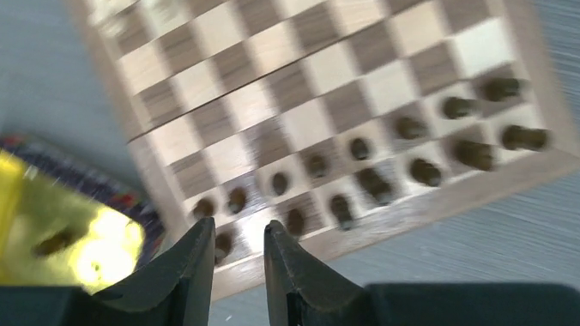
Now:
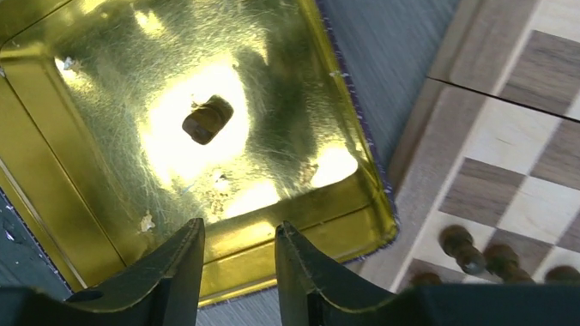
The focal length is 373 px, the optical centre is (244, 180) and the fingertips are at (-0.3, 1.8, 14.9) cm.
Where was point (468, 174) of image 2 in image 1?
[179, 170]
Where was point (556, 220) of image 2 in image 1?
[242, 157]
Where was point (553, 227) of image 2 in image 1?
[245, 161]
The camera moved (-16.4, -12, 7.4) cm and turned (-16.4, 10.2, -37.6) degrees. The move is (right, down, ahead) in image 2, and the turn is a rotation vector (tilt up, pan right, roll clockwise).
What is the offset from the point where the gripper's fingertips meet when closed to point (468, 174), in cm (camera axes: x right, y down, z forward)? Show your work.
Match in image 1: (179, 170)
Lens distortion: small
Corrected for the turn = (179, 170) rotated by (16.4, -10.2, 37.6) degrees = (164, -2)
Disparity in x = 164 - 468 = -304 px
Pixels from centre = 164 - 244 = -80 px
Depth = (focal length * move right - pixels from centre * move ahead) / disparity = (373 * (-16.4) - (-80) * 7.4) / (-304) = (-6117.2 - (-592)) / (-304) = -5525.2 / (-304) = 18.2 cm
Right of the camera ~ 11.1 cm
Down from the camera ~ -0.3 cm
From the fingertips = (right, down, depth) - fingertips = (11.1, -0.3, 18.2) - (-0.3, 1.8, 14.9) = (11.4, -2.1, 3.3) cm
Between the fingers? no
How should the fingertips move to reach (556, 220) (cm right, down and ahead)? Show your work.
Match in image 1: (242, 157)
Lens distortion: small
Corrected for the turn = (242, 157) rotated by (16.4, -10.2, 37.6) degrees = (229, 33)
Disparity in x = 229 - 556 = -327 px
Pixels from centre = 229 - 244 = -15 px
Depth = (focal length * move right - pixels from centre * move ahead) / disparity = (373 * (-16.4) - (-15) * 7.4) / (-327) = (-6117.2 - (-111)) / (-327) = -6006.2 / (-327) = 18.4 cm
Right of the camera ~ 15.7 cm
Down from the camera ~ 2.0 cm
From the fingertips = (right, down, depth) - fingertips = (15.7, 2.0, 18.4) - (-0.3, 1.8, 14.9) = (16.0, 0.2, 3.5) cm
Between the fingers? no
